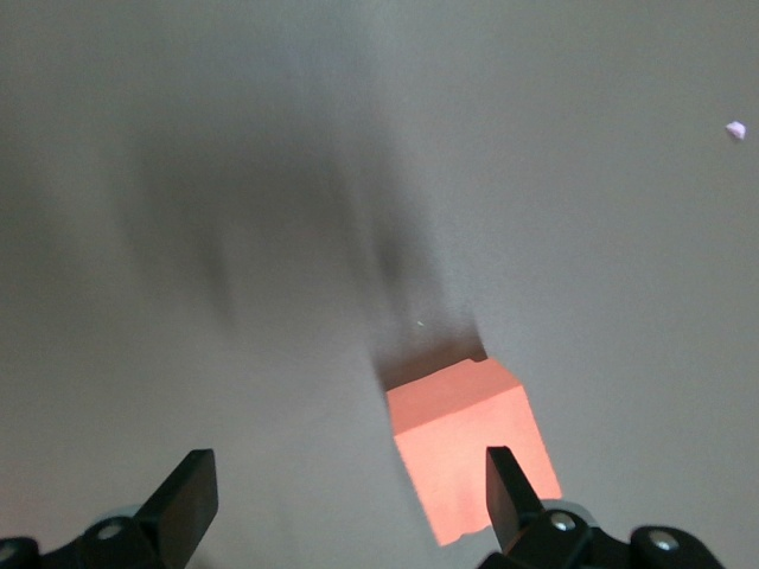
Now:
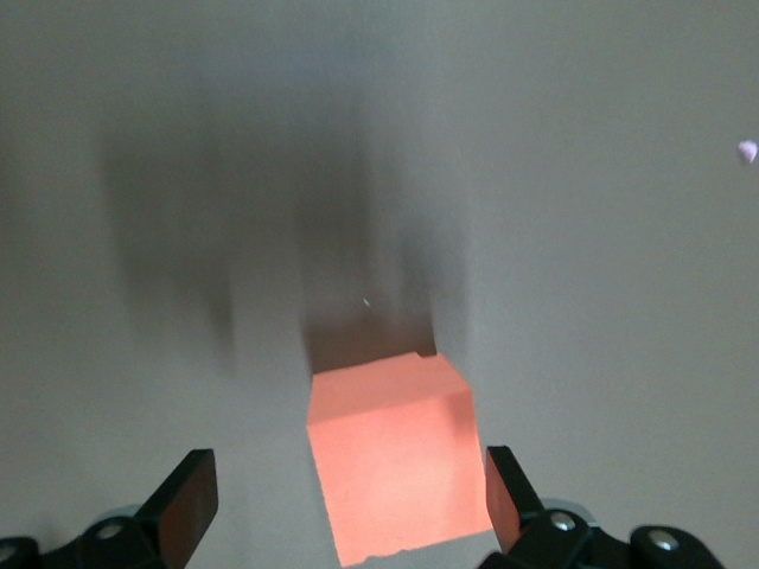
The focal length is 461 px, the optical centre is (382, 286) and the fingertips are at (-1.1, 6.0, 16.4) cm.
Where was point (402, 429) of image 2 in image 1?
[472, 428]
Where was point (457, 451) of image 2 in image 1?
[520, 441]
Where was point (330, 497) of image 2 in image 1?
[422, 491]
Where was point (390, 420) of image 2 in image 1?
[460, 421]
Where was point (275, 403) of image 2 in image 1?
[359, 420]
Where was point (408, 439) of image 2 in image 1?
[478, 435]
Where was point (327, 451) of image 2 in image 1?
[413, 454]
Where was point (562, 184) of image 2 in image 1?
[572, 192]
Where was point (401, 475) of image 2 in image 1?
[477, 466]
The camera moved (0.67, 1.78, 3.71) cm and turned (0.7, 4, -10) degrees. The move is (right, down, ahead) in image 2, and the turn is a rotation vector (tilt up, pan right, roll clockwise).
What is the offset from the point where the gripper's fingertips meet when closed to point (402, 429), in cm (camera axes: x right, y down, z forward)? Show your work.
Match in image 1: (472, 428)
Lens distortion: small
Without the rotation = (472, 428) rotated by (-0.7, -4, 10) degrees = (413, 443)
Shift in y = 443 - 429 = 14 px
Pixels from centre = 443 - 286 = 157 px
Depth = (focal length * move down - pixels from centre * move ahead) / shift = (461 * 1.78 - 157 * 3.71) / 14 = (820.58 - 582.47) / 14 = 238.11 / 14 = 17.0 cm
Right of the camera = (x - centre x) * depth / focal length = (402 - 382) * 17.0 / 461 = 0.7 cm
Down from the camera = (y - centre y) * depth / focal length = (429 - 286) * 17.0 / 461 = 5.3 cm
From the fingertips = (right, down, depth) - fingertips = (0.7, 5.3, 17.0) - (-1.1, 6.0, 16.4) = (1.8, -0.7, 0.6) cm
Would the fingertips close on that exact spot? maybe
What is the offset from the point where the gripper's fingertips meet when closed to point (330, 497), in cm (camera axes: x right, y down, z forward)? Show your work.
Match in image 1: (422, 491)
Lens distortion: small
Without the rotation = (422, 491) rotated by (-0.7, -4, 10) degrees = (353, 499)
Shift in x = 353 - 330 = 23 px
Pixels from centre = 353 - 382 = -29 px
Depth = (focal length * move right - pixels from centre * move ahead) / shift = (461 * 0.67 - (-29) * 3.71) / 23 = (308.87 - (-107.59)) / 23 = 416.46 / 23 = 18.1 cm
Right of the camera = (x - centre x) * depth / focal length = (330 - 382) * 18.1 / 461 = -2.0 cm
Down from the camera = (y - centre y) * depth / focal length = (497 - 286) * 18.1 / 461 = 8.3 cm
From the fingertips = (right, down, depth) - fingertips = (-2.0, 8.3, 18.1) - (-1.1, 6.0, 16.4) = (-0.9, 2.3, 1.7) cm
Would the fingertips close on that exact spot? no
